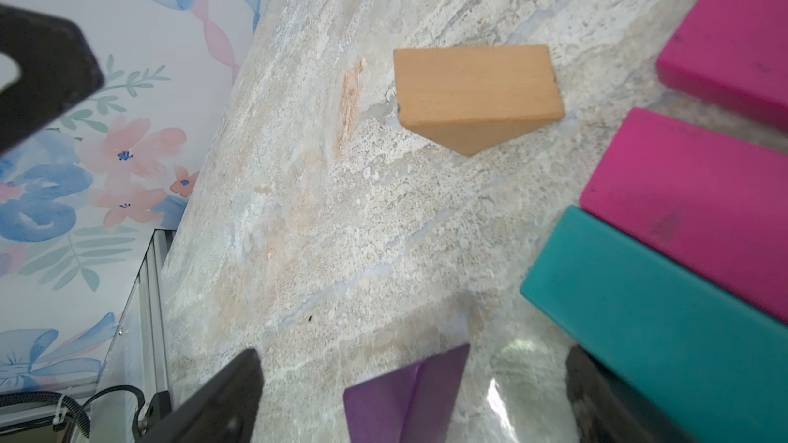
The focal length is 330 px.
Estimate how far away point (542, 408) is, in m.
0.102
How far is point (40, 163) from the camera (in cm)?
34.3
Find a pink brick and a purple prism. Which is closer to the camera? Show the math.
Pink brick: pixel (782, 229), depth: about 6.7 cm
Purple prism: pixel (398, 406), depth: about 10.2 cm
Depths: 6.7 < 10.2
Closer: pink brick
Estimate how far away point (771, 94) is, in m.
0.071
